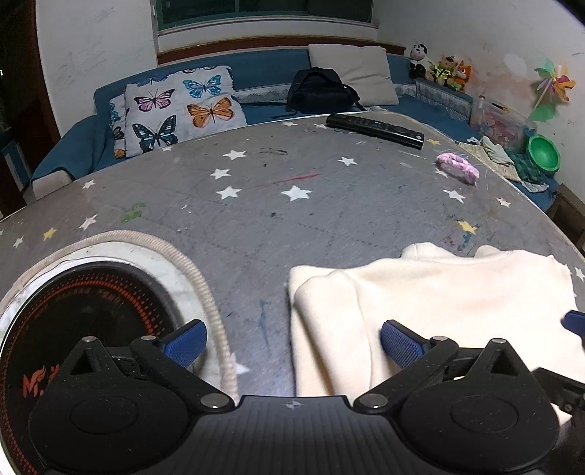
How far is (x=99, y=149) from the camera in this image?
1100 mm

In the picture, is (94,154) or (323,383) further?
(94,154)

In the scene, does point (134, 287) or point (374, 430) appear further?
point (134, 287)

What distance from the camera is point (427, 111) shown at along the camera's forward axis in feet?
5.00

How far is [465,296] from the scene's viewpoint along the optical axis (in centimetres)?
16.1

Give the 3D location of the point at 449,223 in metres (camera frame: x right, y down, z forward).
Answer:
(0.161, -0.035, 0.251)

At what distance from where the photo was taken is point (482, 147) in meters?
1.12

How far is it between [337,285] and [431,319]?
2.50 inches

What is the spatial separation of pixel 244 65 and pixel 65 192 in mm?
1430

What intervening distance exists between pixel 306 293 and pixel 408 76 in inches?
90.71

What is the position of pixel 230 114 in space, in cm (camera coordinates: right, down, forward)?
(-31.4, -68.9, 116.2)

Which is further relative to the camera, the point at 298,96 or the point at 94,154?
the point at 298,96

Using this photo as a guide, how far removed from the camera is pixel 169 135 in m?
1.08

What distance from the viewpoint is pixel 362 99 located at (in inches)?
59.88

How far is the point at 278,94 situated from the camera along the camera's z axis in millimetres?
1479

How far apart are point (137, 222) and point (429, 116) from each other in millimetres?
1818

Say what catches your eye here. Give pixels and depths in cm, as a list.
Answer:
- black remote [372, 130]: 38.9 cm
- grey star-patterned table [256, 205]: 26.6 cm
- round induction cooker [84, 322]: 17.5 cm
- blue sofa [263, 73]: 137.4 cm
- cream-white garment [438, 292]: 16.3 cm

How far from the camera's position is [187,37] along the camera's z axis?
56.16 inches
